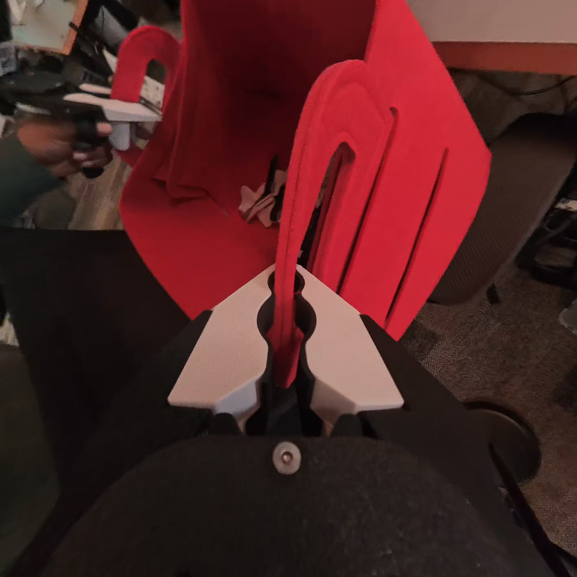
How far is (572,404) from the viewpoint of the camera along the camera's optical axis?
2.314ft

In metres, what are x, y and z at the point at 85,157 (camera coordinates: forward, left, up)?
(0.339, 0.284, 0.184)

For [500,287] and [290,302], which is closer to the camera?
[290,302]

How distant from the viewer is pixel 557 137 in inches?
10.47

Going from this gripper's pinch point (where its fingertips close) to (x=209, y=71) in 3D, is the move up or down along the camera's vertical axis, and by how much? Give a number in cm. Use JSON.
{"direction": "up", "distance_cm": 23.9}

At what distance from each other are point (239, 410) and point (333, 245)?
105mm

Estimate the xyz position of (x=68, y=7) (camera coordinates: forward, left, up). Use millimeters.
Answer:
(1287, 1170, 1493)

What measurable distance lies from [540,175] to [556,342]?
30.26 inches

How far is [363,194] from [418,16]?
1.062 feet

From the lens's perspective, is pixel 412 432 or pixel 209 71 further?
pixel 209 71

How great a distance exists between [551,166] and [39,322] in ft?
1.838

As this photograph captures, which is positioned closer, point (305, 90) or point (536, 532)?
point (305, 90)

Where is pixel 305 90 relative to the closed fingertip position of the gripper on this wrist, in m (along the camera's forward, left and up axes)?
(0.095, -0.018, 0.189)

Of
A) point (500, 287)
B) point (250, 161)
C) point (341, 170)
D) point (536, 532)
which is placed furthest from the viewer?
point (500, 287)

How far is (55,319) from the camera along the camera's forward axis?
248 millimetres

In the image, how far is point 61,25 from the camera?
132.7 cm

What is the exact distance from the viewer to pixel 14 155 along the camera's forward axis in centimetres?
31.0

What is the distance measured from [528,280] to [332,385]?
104.8cm

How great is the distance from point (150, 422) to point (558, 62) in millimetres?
424

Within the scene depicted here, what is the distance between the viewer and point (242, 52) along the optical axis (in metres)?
0.249

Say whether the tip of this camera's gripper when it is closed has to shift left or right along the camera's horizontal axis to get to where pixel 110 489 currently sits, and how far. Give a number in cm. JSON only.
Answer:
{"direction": "left", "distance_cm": 3.5}

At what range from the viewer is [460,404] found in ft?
0.209

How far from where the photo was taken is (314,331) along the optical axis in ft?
0.285

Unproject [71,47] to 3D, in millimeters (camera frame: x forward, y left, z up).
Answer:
(1274, 1143, 1271)

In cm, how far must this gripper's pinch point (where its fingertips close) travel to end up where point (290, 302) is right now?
4.1

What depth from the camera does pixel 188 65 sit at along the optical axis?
26.9 centimetres

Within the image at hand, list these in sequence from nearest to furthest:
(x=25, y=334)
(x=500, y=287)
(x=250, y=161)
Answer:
(x=25, y=334), (x=250, y=161), (x=500, y=287)
